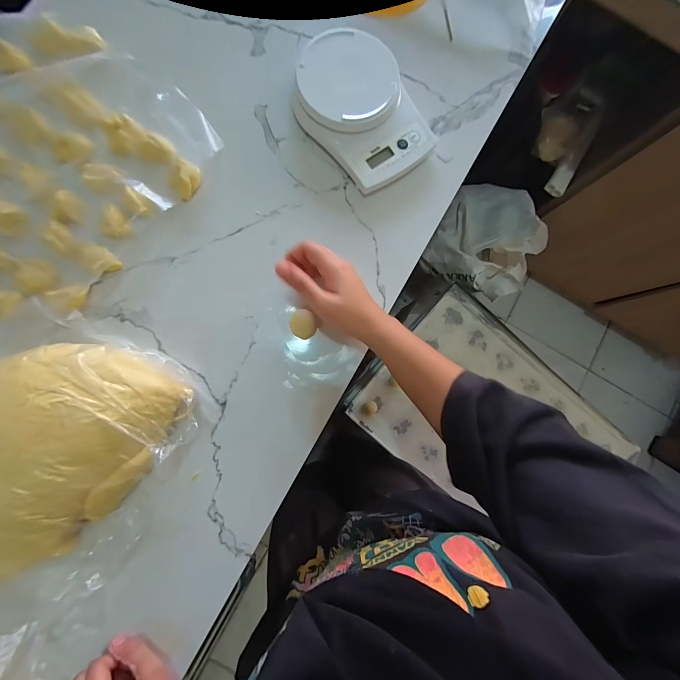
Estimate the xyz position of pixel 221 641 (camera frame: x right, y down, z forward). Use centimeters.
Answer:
(-16.7, 42.4, 42.9)

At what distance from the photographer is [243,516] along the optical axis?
354mm

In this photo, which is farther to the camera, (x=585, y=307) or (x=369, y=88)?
(x=585, y=307)

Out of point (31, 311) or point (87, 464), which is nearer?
point (87, 464)

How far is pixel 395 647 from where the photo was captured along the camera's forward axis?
0.169 meters

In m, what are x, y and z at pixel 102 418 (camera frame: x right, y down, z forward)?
(-0.232, 0.076, 0.297)

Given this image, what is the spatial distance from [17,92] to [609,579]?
696mm

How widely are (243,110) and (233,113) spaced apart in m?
0.015

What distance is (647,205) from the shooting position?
839 mm

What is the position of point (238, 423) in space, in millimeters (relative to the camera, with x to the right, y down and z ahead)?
(-122, 100, 367)

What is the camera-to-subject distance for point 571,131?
2.652ft

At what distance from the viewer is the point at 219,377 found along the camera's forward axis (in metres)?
0.367

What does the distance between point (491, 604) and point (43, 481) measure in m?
0.378

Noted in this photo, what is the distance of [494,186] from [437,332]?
507 mm

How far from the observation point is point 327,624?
19.7 centimetres

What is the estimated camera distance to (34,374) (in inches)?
11.59

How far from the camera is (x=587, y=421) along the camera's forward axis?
2.425ft

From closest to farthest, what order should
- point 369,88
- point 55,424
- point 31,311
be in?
point 55,424, point 31,311, point 369,88

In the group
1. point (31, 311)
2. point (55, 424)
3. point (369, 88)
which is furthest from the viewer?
point (369, 88)

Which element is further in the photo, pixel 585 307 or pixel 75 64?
pixel 585 307

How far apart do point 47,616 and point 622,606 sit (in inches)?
17.85

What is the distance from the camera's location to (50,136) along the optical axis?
14.17 inches

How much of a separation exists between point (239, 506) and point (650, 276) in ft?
4.348
